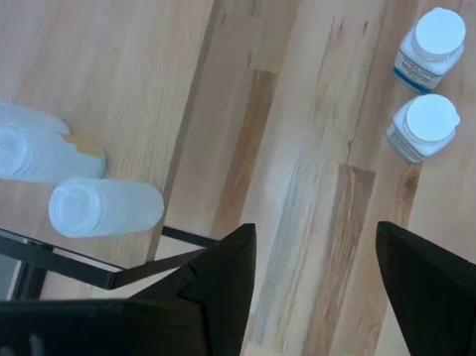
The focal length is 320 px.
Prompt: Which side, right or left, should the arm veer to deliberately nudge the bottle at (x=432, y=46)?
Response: Right

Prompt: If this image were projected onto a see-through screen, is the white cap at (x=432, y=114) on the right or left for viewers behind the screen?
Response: Left

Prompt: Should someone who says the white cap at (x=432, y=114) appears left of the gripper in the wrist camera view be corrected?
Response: Yes

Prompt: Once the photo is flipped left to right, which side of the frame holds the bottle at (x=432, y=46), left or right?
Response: Left

